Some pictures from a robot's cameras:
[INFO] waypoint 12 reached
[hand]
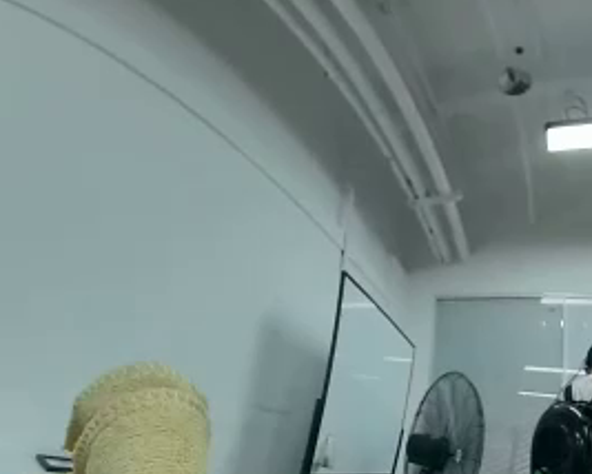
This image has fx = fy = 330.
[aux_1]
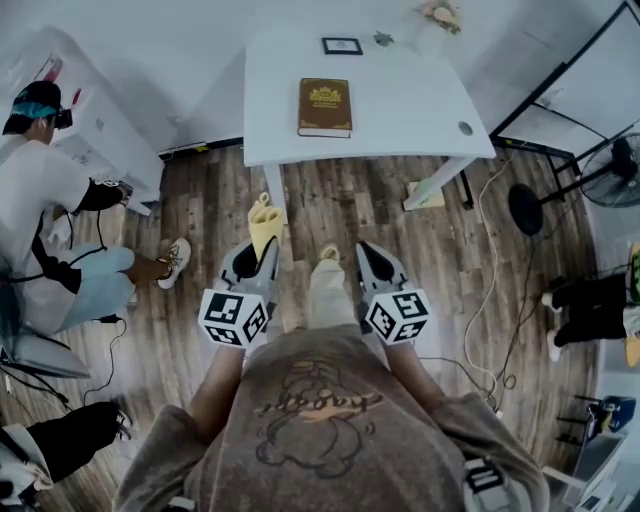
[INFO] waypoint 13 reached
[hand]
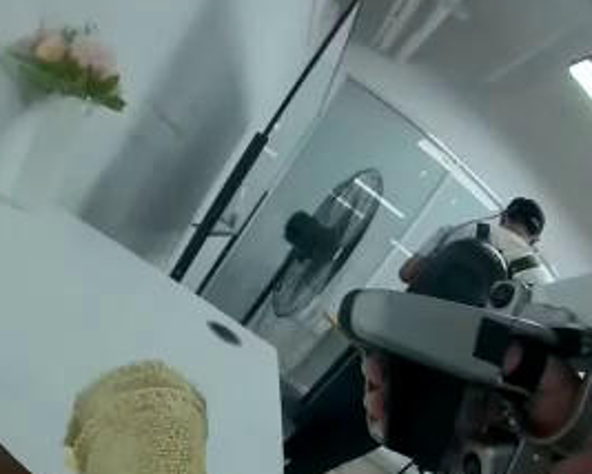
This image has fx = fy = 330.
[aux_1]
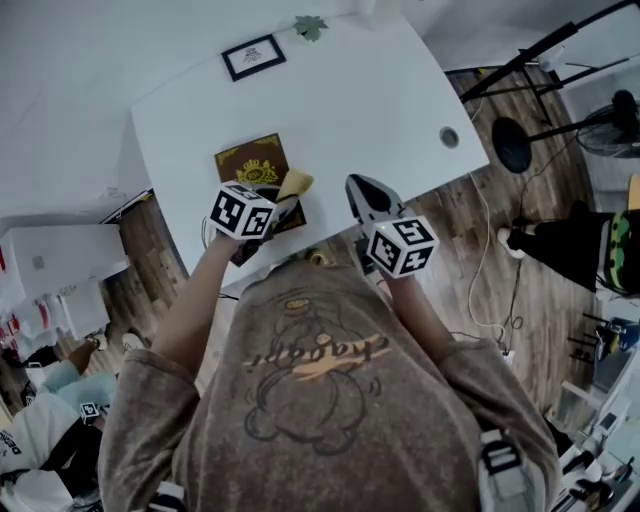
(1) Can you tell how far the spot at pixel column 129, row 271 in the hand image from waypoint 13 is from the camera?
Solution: approx. 0.51 m
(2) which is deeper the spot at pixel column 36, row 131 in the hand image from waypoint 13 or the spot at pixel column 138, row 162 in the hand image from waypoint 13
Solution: the spot at pixel column 138, row 162 in the hand image from waypoint 13
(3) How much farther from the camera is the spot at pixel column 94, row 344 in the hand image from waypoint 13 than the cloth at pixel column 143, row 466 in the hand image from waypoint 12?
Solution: 0.19 m
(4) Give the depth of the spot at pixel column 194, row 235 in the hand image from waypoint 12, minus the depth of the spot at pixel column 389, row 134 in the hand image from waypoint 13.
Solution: -1.91 m
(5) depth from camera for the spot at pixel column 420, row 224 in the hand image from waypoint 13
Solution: approx. 3.26 m
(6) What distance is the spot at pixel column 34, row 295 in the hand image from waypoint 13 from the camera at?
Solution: approx. 0.27 m
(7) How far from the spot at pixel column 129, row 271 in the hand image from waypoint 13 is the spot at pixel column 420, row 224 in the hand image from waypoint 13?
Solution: approx. 3.08 m
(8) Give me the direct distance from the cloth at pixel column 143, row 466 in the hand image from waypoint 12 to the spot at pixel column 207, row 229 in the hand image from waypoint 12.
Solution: approx. 1.34 m
